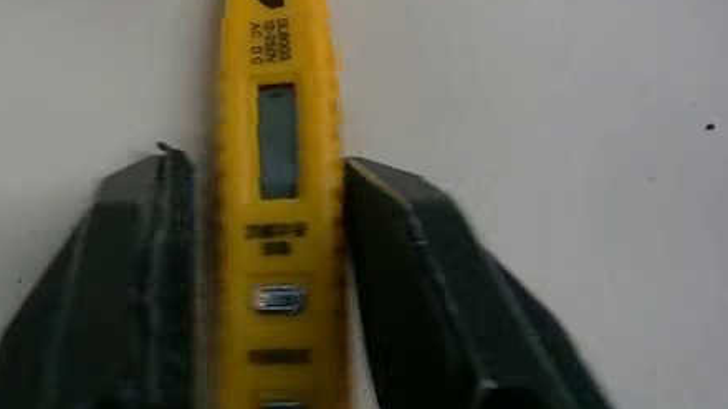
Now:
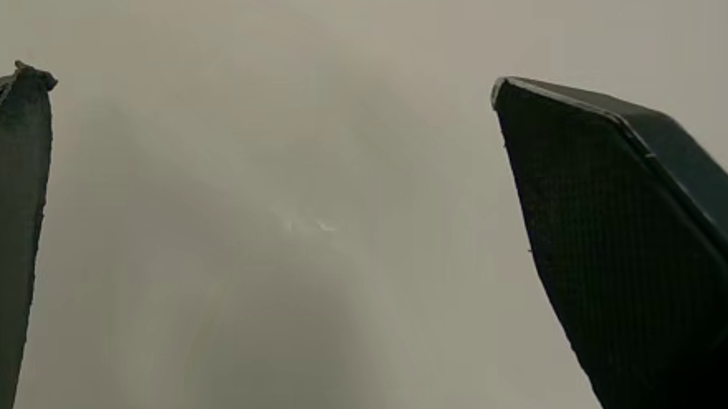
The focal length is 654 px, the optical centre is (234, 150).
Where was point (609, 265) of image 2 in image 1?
on the gripper
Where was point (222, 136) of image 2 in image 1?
out of view
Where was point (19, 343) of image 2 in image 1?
on the gripper
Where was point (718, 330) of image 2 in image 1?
on the gripper
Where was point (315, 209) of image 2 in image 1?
out of view
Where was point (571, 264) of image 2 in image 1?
on the gripper
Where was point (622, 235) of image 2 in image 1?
on the gripper
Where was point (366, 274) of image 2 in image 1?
out of view
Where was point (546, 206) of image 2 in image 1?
on the gripper
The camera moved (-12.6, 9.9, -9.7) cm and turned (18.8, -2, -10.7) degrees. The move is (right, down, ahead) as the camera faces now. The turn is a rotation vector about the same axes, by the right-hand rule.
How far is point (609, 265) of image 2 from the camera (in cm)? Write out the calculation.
Same point in image 1: it moves with the camera, so can't triangulate
Depth by eye ≈ 6.9 cm
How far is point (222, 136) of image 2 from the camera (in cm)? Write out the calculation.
Same point in image 1: out of view, so can't triangulate
Depth by eye ≈ 13.3 cm
